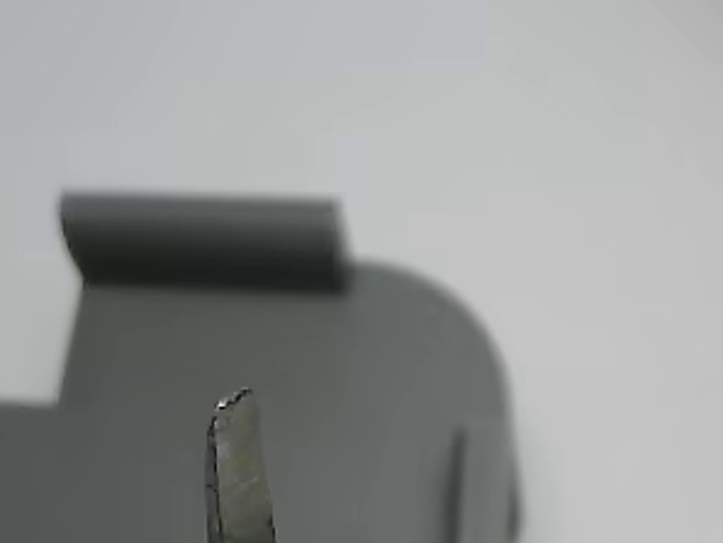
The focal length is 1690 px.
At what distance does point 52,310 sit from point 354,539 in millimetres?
130

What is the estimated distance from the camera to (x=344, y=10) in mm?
420

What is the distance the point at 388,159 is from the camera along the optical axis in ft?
1.294

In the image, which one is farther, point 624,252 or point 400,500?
point 624,252

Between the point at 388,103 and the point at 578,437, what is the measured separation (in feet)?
0.324

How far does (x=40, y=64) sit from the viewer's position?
42.4cm

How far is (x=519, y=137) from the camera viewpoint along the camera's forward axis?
393 mm

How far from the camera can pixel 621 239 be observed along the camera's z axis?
375mm

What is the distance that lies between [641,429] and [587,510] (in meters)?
0.022

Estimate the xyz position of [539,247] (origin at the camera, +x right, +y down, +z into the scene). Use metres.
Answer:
(0.040, -0.005, 0.377)

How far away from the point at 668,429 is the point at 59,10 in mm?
196

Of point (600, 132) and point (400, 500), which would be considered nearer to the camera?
point (400, 500)

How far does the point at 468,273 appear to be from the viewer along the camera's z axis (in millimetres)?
375

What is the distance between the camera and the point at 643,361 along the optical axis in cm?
35.9

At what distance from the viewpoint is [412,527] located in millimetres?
279

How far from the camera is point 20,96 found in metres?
0.419

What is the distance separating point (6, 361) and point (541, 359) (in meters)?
0.122

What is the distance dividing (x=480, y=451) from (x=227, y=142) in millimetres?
150

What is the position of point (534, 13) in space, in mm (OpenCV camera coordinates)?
(42, -64, 412)

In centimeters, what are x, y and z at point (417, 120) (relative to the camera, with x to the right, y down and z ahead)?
(1.3, -3.6, 39.9)

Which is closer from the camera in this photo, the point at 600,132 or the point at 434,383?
the point at 434,383
